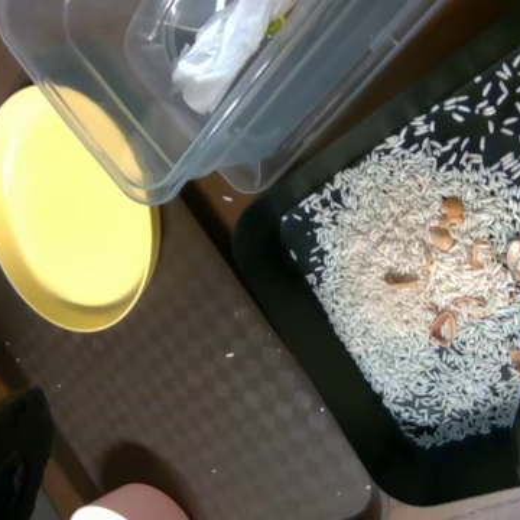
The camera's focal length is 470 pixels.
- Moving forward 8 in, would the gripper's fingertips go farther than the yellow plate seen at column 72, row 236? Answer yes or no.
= No
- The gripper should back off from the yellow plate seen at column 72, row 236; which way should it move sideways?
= right
